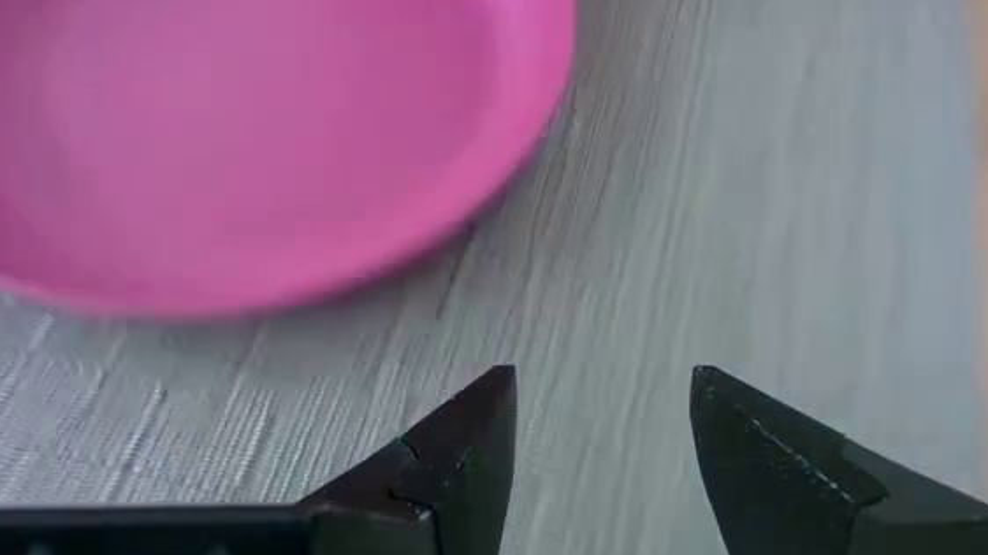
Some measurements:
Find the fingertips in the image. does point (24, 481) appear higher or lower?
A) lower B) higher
A)
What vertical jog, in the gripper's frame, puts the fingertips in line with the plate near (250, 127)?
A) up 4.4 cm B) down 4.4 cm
A)
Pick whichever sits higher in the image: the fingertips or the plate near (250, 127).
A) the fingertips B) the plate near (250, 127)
B)
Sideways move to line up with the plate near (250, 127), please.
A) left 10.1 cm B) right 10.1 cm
A)
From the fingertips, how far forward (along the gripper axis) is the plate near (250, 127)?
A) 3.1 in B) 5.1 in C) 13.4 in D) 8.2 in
A)
